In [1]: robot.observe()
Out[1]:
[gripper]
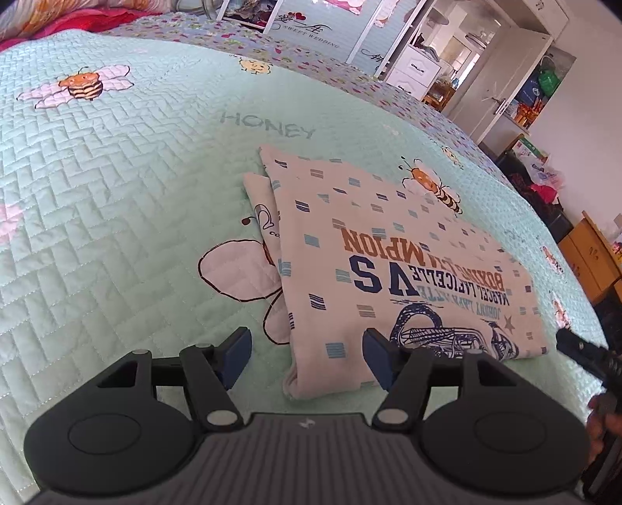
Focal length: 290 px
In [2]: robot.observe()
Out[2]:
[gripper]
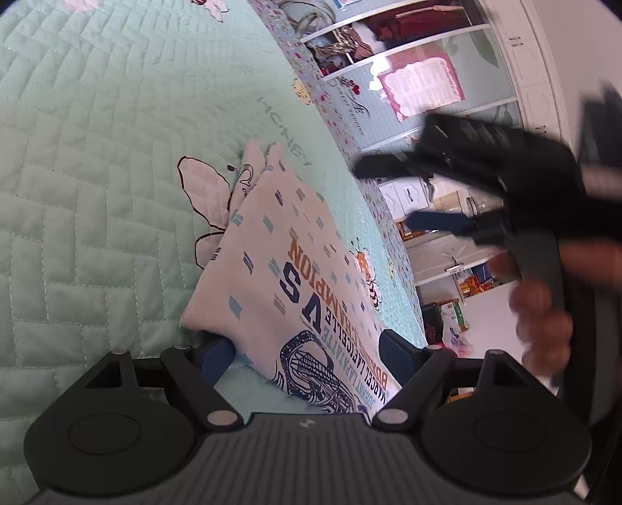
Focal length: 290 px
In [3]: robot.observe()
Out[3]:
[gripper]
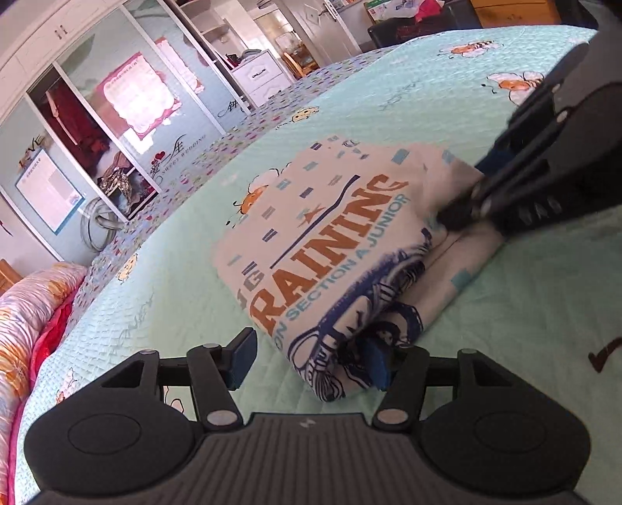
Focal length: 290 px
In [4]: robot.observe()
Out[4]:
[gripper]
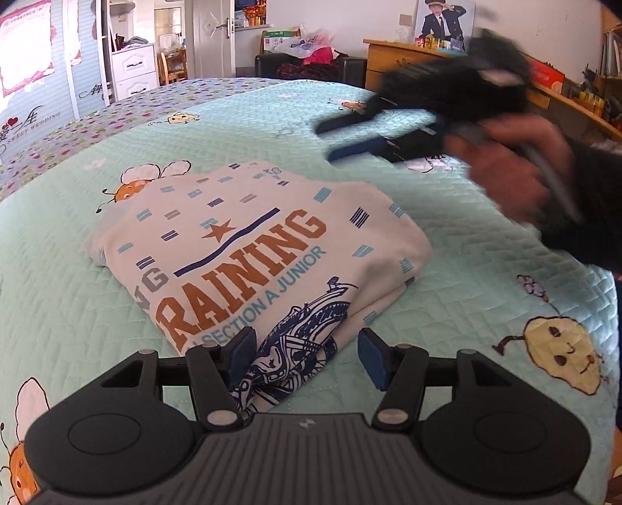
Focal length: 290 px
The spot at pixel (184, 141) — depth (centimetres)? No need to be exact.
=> 45 centimeters
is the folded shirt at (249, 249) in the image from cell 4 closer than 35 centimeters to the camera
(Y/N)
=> Y
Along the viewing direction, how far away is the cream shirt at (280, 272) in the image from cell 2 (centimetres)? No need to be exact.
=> 22 centimeters
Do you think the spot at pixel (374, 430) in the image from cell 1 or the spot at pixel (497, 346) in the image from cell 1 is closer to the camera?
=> the spot at pixel (374, 430) in the image from cell 1
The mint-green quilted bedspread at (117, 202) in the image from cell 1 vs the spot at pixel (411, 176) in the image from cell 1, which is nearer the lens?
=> the mint-green quilted bedspread at (117, 202) in the image from cell 1
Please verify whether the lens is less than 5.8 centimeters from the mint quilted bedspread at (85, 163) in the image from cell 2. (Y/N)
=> N
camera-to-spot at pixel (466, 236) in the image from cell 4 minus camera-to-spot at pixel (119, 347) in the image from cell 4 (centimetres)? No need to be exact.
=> 10 centimeters
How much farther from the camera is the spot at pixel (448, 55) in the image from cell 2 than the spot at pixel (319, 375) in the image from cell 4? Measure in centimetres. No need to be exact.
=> 147 centimeters
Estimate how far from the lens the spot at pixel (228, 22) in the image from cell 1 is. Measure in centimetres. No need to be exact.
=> 93 centimeters
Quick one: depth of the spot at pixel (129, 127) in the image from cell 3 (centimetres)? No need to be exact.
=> 171 centimeters
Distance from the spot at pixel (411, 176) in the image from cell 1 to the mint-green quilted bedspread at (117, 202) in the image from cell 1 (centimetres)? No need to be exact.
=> 41 centimeters
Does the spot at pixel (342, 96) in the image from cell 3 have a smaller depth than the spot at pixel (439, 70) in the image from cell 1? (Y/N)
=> Y
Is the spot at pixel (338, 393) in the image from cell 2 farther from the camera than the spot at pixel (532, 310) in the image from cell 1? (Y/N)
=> N
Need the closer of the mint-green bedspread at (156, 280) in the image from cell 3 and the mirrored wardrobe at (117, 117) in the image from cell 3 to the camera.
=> the mint-green bedspread
